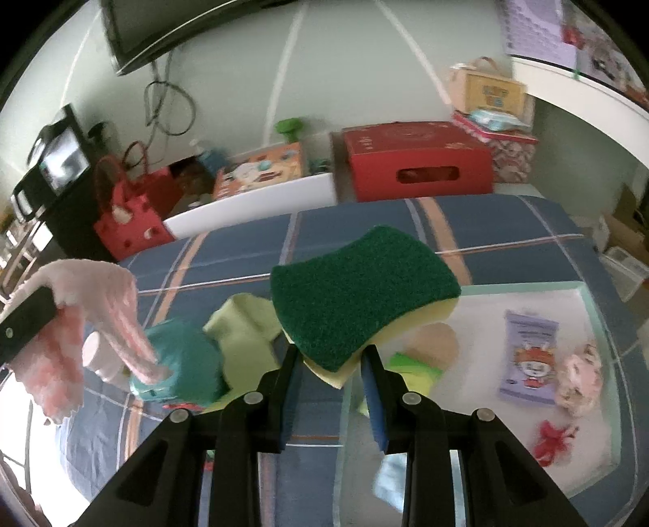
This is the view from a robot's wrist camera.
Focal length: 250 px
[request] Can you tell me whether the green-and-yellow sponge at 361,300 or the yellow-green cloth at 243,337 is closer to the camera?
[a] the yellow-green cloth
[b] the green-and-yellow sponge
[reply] b
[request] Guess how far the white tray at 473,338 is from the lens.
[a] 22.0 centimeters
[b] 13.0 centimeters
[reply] a
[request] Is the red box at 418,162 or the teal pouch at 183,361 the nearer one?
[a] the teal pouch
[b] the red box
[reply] a
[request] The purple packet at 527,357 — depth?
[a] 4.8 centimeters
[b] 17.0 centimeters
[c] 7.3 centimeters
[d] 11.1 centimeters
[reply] b
